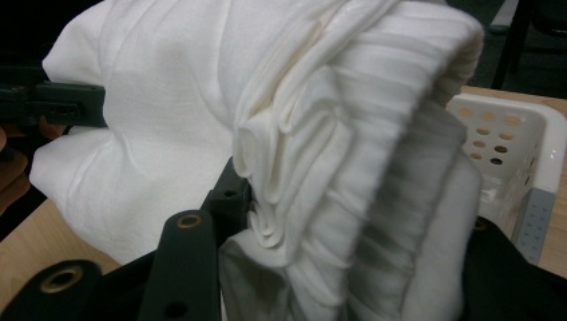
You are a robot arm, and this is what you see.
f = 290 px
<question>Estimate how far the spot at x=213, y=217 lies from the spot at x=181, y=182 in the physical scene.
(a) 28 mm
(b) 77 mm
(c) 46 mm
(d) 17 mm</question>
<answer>c</answer>
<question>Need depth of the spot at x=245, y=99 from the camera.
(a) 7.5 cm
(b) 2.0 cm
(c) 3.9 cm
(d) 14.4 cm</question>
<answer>a</answer>
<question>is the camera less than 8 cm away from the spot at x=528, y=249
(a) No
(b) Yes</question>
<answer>a</answer>
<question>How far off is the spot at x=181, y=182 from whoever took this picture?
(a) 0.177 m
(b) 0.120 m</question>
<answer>b</answer>
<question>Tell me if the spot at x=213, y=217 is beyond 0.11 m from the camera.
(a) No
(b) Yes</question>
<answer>a</answer>
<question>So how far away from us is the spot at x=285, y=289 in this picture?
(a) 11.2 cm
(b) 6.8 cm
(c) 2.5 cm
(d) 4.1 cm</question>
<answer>b</answer>
